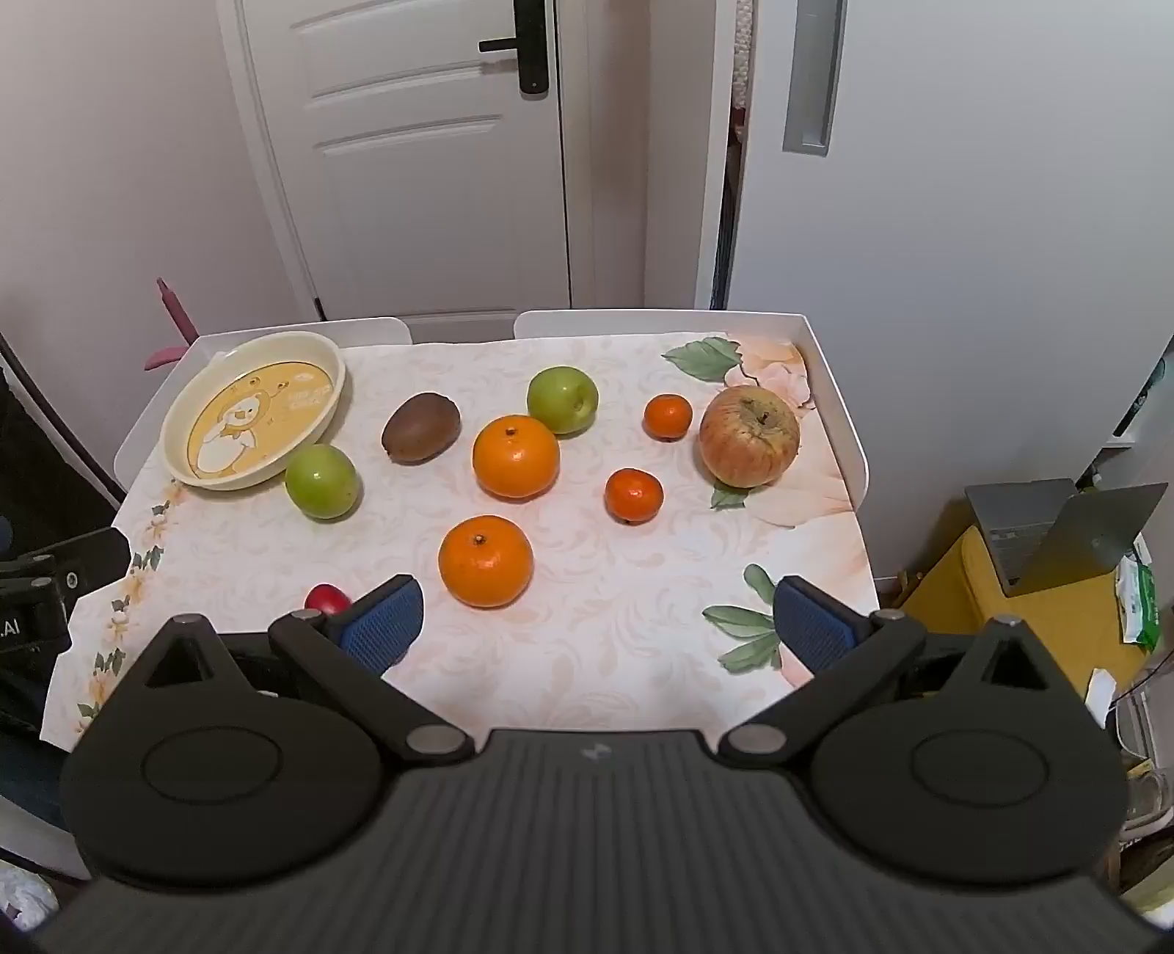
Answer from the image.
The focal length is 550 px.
Someone meant to say 'the left one' of the laptop and the kiwi, as the camera sees them, but said 'the right one' by mistake. Which did they intend, the laptop or the kiwi?

the kiwi

If the picture were rotated 270 degrees clockwise, would the laptop appear above or below the kiwi?

above

